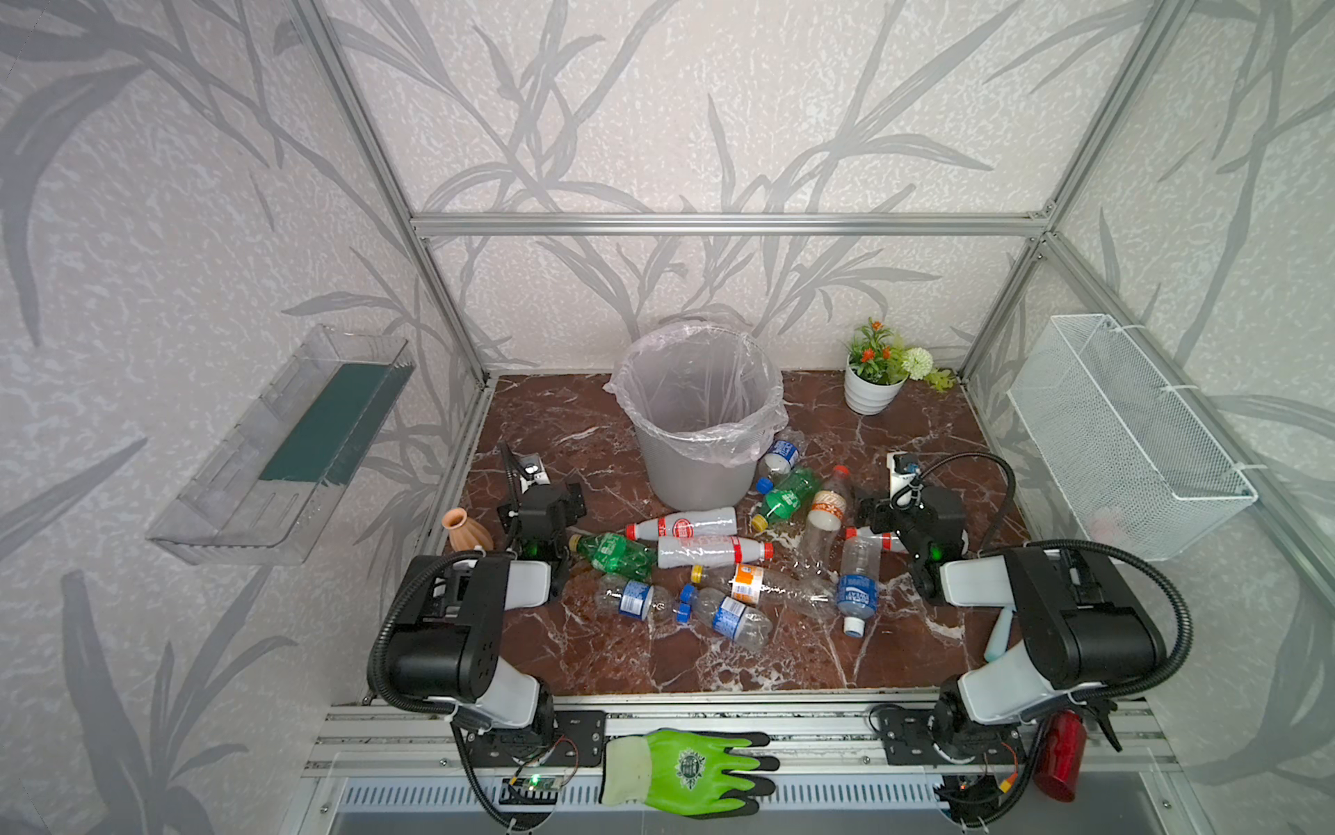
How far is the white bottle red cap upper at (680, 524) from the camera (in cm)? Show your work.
Actual size ≈ 20.6 cm
Endpoints: (625, 527), (736, 520)
Size in the image = sqrt((736 - 625)^2 + (527 - 520)^2) = 111 px
Focal length ≈ 510 px
Distance from the camera = focal length * actual size / size in the image = 510 * 20.6 / 111 = 94.6 cm
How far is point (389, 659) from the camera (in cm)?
44.6
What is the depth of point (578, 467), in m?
1.062
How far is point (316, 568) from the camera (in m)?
0.760
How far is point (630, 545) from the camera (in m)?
0.925
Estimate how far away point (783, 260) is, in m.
1.051
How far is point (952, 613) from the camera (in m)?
0.875
